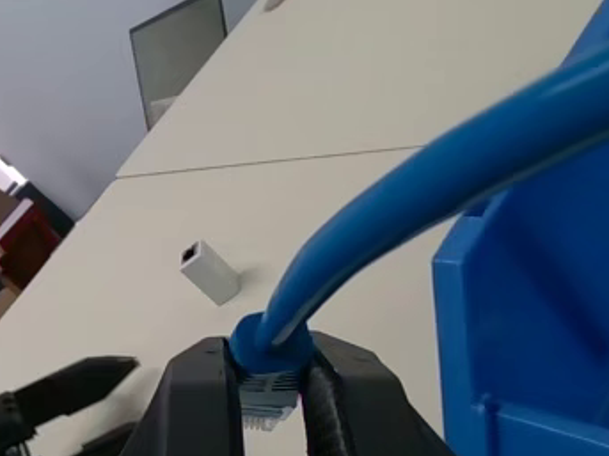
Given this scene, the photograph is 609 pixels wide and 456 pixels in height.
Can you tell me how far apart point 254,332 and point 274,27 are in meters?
0.630

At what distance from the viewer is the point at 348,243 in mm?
67

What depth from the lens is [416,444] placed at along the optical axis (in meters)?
0.071

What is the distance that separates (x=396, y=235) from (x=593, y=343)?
150 mm

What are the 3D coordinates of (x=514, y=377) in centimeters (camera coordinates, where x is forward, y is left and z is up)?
(17.4, -5.0, -3.6)

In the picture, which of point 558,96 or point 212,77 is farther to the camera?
point 212,77

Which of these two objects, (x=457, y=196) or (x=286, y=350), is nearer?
(x=457, y=196)

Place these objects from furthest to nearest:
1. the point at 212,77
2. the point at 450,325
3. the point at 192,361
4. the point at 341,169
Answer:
the point at 212,77 > the point at 341,169 > the point at 450,325 > the point at 192,361

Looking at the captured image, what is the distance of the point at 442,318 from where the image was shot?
170 mm

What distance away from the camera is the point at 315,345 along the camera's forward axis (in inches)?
3.57

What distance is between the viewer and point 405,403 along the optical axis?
77mm

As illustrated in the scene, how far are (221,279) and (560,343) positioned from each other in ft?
0.753

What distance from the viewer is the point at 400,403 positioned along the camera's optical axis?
0.252ft

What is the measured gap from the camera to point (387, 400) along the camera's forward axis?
0.253 ft

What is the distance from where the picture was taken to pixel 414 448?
70mm

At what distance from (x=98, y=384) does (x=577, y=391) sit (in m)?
0.258

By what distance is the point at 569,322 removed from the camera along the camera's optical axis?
0.189m

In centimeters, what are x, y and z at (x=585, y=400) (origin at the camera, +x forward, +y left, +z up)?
(19.4, -7.4, -4.6)

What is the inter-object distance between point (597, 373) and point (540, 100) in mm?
160

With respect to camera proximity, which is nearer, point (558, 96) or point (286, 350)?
point (558, 96)

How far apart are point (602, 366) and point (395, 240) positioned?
0.156 meters

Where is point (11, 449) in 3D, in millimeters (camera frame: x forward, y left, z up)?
(306, 138, -105)

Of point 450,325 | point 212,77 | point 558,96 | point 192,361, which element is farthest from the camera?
point 212,77
